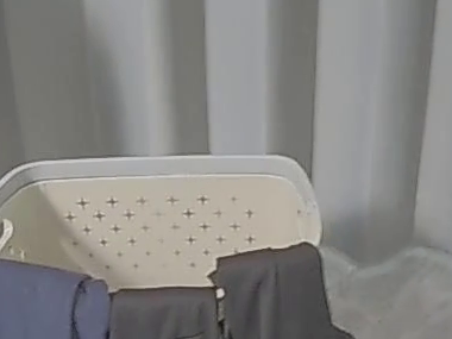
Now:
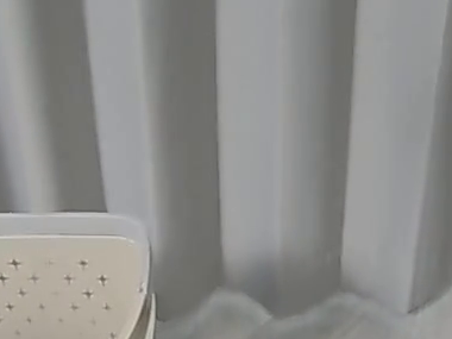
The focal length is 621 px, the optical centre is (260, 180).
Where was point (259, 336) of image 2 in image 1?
[347, 282]
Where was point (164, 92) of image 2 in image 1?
[279, 62]
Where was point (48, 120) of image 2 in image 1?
[172, 86]
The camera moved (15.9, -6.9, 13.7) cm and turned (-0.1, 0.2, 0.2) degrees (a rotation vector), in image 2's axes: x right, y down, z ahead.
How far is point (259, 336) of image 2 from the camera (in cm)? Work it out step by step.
In image 1: (347, 282)
Lens distortion: small
With the camera's turn undone = (347, 282) rotated by (0.1, -0.2, -0.2) degrees = (345, 281)
Parallax in x = 345 − 259 = 86 px
Pixels from centre = 345 − 260 = 85 px
Depth = (focal length × move right − pixels from centre × move ahead) ÷ parallax = (621 × 15.9 − 85 × 13.7) ÷ 86 = (9873.9 − 1164.5) ÷ 86 = 8709.4 ÷ 86 = 101.3 cm
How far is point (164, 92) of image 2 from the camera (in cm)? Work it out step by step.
In image 1: (279, 62)
Lens distortion: small
With the camera's turn undone = (279, 62) rotated by (0.1, -0.2, -0.2) degrees = (276, 61)
Parallax in x = 276 − 164 = 112 px
Pixels from centre = 276 − 260 = 16 px
Depth = (focal length × move right − pixels from centre × move ahead) ÷ parallax = (621 × 15.9 − 16 × 13.7) ÷ 112 = (9873.9 − 219.2) ÷ 112 = 9654.7 ÷ 112 = 86.2 cm
